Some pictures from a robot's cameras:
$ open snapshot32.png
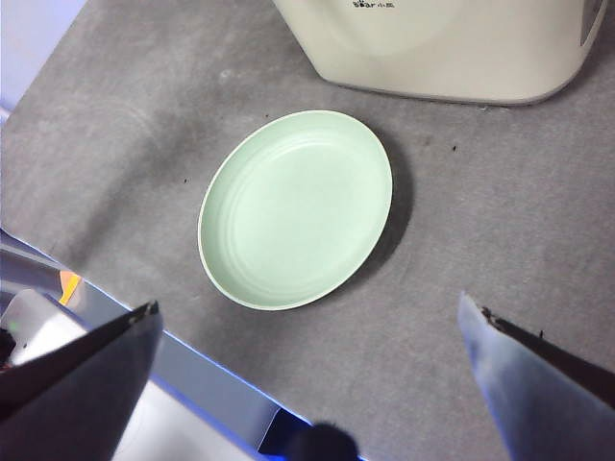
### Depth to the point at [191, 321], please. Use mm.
420 millimeters

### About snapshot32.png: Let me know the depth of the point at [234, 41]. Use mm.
564 millimeters

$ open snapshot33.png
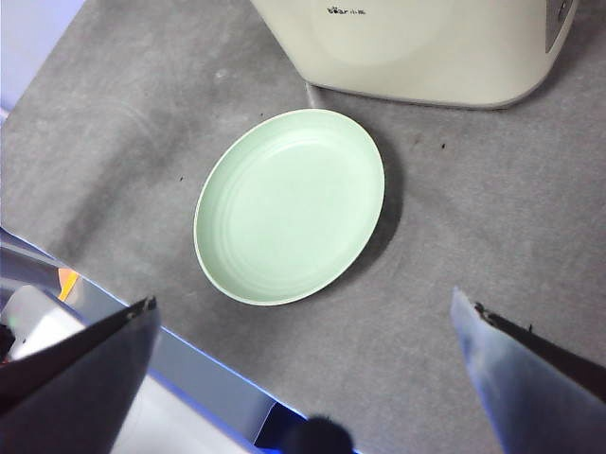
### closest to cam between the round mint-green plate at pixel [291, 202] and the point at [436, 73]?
The point at [436, 73]

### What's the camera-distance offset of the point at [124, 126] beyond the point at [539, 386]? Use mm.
499 millimeters

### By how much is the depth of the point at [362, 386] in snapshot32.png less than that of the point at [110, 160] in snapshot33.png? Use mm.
248 millimeters

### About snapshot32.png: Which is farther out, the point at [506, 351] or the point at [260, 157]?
The point at [260, 157]

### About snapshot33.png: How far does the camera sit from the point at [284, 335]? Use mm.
369 millimeters

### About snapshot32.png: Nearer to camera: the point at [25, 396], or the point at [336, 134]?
The point at [25, 396]

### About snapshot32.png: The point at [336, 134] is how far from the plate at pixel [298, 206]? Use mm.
78 millimeters

